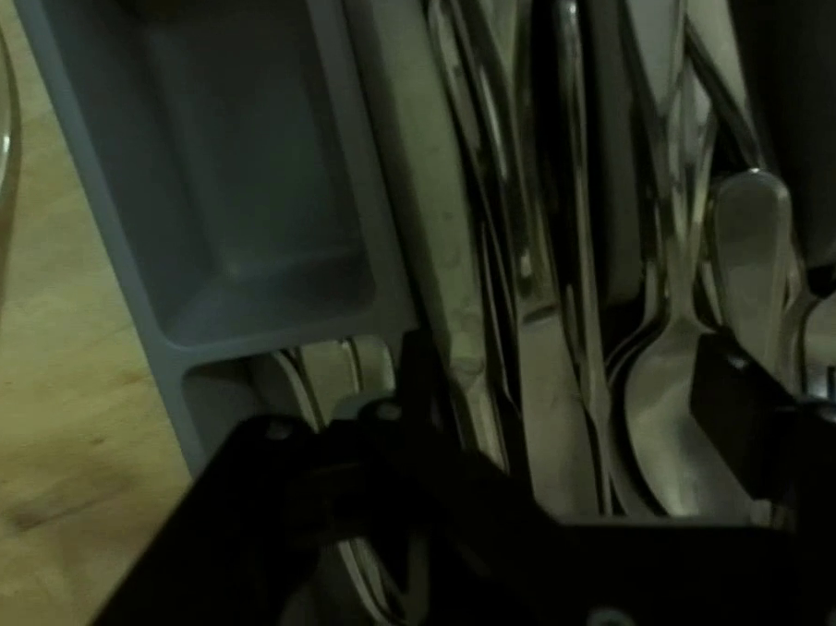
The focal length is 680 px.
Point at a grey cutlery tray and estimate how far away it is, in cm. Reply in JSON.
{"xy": [196, 56], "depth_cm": 19.7}
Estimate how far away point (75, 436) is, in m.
0.240
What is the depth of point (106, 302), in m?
0.224
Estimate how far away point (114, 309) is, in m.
0.225
